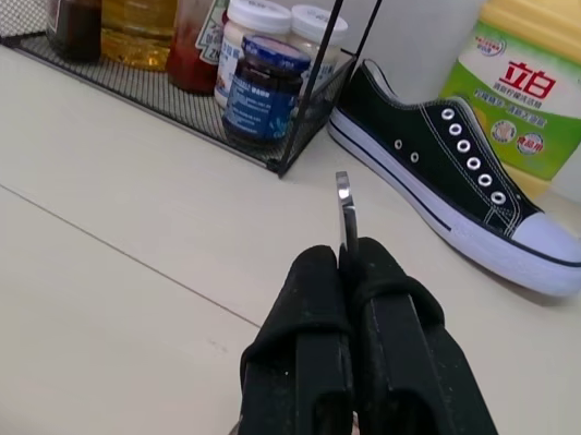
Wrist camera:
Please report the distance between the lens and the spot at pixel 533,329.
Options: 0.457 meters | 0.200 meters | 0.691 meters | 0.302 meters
0.302 meters
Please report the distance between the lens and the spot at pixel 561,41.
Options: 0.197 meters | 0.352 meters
0.352 meters
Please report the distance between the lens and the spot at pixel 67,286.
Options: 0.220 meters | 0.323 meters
0.220 meters
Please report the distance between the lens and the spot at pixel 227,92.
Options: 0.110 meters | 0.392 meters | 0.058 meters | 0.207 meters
0.392 meters
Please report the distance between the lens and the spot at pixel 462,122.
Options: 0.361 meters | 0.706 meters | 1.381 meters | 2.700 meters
0.361 meters
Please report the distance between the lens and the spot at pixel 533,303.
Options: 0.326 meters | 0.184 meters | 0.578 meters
0.326 meters
